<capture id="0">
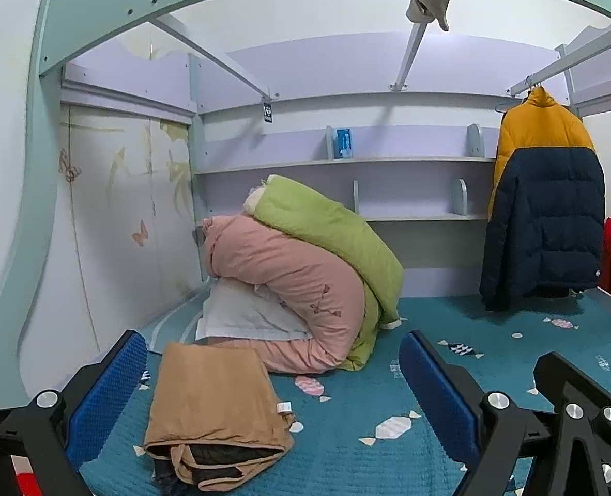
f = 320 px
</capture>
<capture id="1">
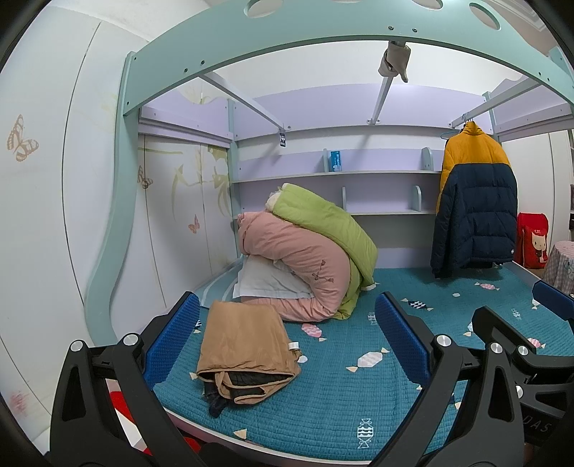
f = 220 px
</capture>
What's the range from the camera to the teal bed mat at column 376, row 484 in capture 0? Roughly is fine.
Depth: 490 mm.
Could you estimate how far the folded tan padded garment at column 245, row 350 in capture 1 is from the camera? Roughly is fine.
513 mm from the camera.
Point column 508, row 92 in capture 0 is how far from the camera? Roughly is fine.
1108 mm or so.
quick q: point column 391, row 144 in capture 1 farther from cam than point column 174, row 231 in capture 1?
yes
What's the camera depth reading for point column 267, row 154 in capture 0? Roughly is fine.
That's 1391 mm.
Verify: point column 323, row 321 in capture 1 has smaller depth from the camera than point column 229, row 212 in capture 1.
yes
